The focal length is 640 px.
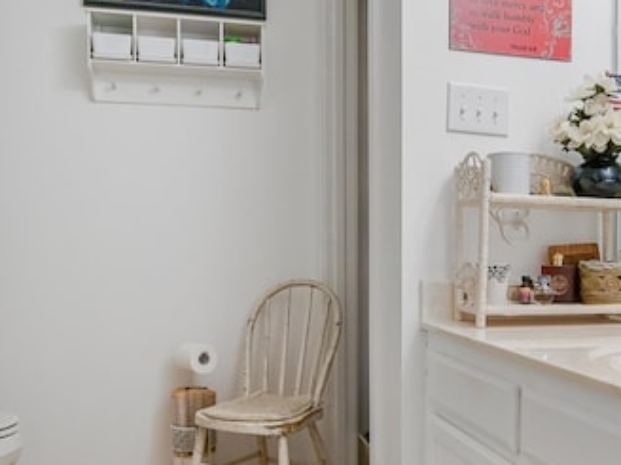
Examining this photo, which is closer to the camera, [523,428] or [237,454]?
[523,428]

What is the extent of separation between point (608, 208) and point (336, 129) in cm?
121

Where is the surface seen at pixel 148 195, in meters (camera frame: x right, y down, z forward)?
(-0.60, -0.14, 2.53)

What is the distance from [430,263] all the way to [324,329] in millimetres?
995

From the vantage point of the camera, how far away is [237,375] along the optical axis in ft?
8.41

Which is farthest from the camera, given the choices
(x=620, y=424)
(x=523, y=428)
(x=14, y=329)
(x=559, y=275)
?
(x=14, y=329)

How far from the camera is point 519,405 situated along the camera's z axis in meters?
1.13

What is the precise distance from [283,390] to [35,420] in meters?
0.90

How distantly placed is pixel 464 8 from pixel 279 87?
109 cm

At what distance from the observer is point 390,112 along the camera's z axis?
171 cm

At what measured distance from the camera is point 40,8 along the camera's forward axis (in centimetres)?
247

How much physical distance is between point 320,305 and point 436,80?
47.0 inches

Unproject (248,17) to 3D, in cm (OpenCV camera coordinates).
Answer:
(-22, -81, 251)

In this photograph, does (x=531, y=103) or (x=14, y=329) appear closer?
(x=531, y=103)

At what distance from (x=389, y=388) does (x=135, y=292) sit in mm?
1208

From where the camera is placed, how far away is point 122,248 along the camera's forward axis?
251 centimetres

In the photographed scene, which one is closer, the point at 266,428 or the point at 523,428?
the point at 523,428

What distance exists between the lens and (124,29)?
8.36ft

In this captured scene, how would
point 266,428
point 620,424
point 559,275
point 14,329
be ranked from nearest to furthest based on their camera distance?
point 620,424, point 559,275, point 266,428, point 14,329

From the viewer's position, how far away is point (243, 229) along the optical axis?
258 cm

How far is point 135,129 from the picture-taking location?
2.52 meters

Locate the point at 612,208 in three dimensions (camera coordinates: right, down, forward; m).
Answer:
(0.76, -0.06, 1.52)

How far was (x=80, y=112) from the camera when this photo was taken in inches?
98.1
